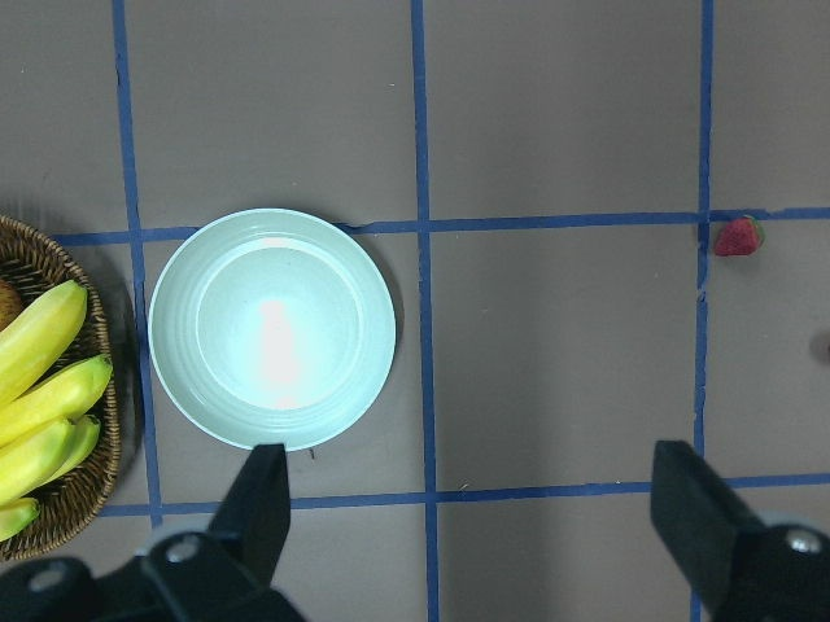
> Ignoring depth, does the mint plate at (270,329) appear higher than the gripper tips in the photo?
Yes.
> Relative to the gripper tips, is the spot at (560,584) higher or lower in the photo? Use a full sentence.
The spot at (560,584) is lower in the photo.
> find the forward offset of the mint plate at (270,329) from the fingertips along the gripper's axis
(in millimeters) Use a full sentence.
Measured along the approach axis, the fingertips are short of the mint plate at (270,329) by 342 millimeters.
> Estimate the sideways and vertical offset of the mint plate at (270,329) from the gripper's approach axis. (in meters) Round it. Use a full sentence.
It's 0.15 meters left and 0.05 meters down in the gripper's frame.
